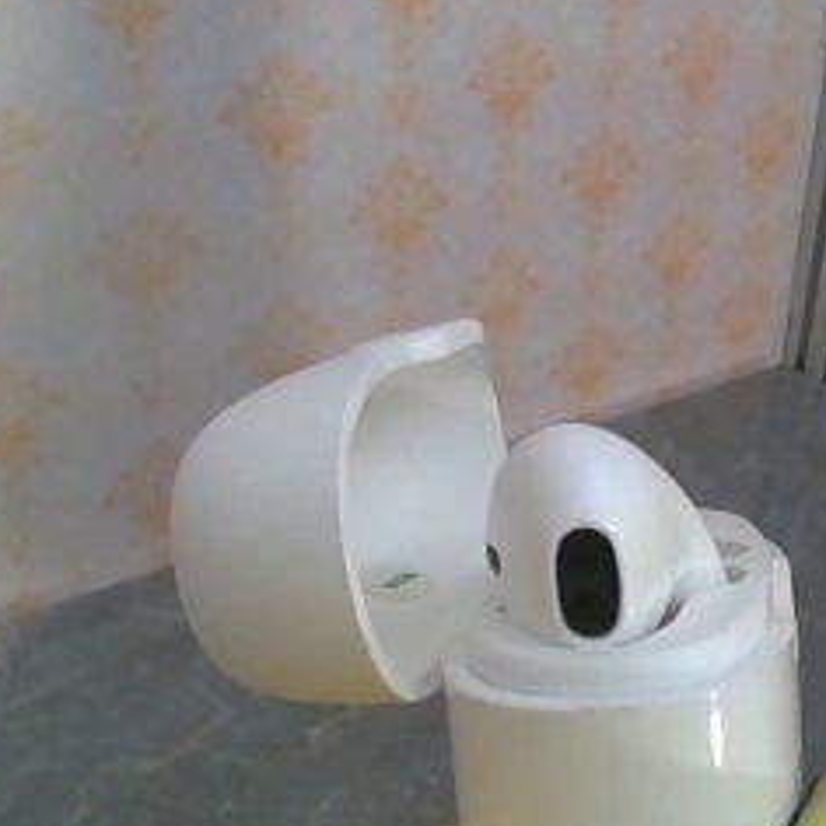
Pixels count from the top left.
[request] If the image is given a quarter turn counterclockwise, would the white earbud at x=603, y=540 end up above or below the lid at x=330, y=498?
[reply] Above.
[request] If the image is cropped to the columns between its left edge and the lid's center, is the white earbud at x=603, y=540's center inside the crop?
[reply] No.
